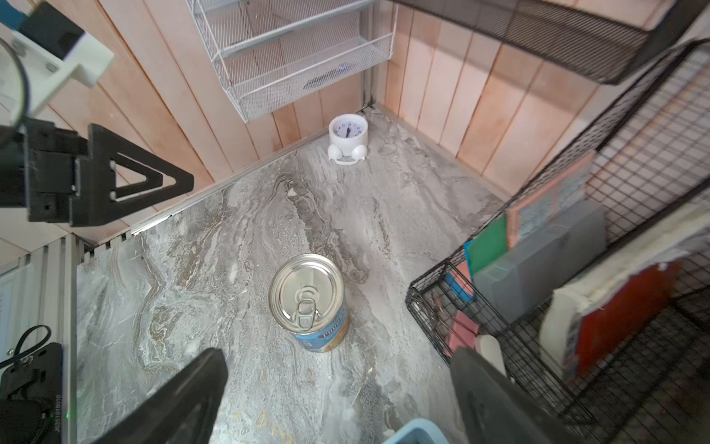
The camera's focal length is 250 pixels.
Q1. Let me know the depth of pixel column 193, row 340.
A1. 36.7 cm

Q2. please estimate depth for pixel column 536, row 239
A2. 31.1 cm

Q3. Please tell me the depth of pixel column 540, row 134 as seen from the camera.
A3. 41.4 cm

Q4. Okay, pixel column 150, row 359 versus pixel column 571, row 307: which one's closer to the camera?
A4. Pixel column 571, row 307

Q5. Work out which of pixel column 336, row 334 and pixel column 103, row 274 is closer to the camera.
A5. Pixel column 336, row 334

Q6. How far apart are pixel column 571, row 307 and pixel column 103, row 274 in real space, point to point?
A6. 67.8 cm

